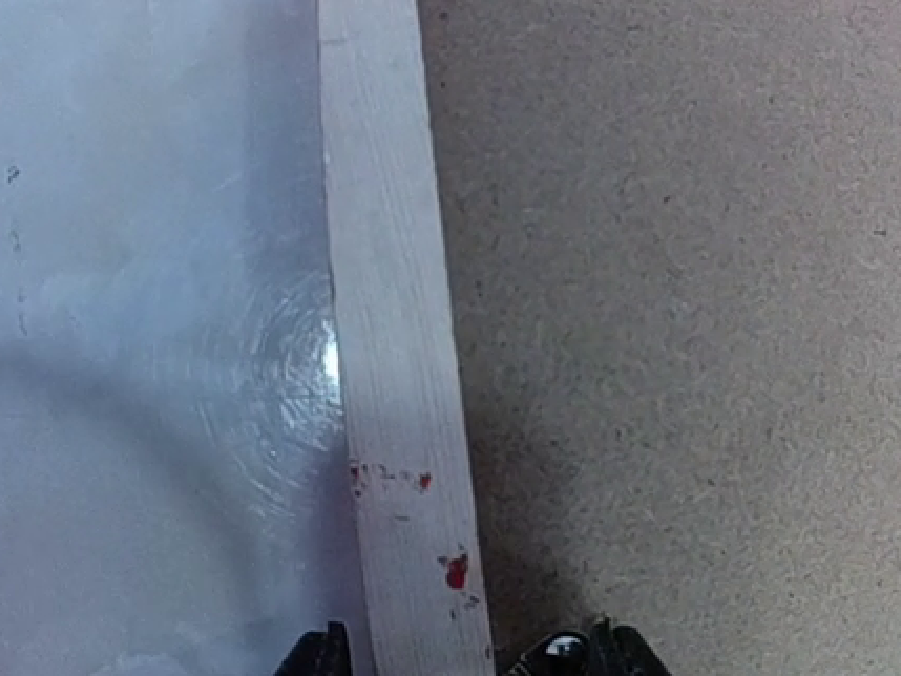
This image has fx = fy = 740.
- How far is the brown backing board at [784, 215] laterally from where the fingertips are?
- Right 5.5 centimetres
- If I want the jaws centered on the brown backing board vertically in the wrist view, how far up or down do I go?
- Up 4.7 centimetres
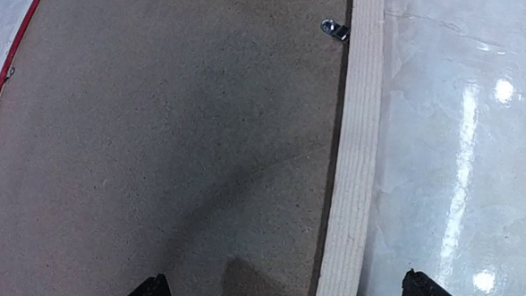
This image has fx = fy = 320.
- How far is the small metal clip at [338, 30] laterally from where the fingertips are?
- Right 2.9 centimetres
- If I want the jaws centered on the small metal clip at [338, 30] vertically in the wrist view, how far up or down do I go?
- Up 6.9 centimetres
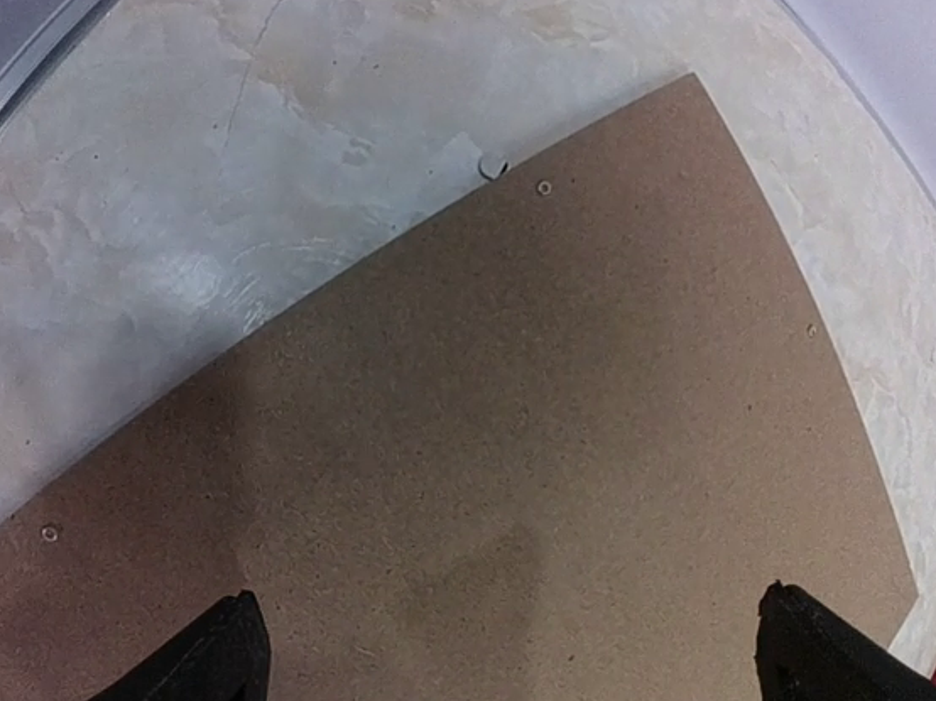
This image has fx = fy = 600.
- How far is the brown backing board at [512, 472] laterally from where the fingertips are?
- Right 0.2 centimetres
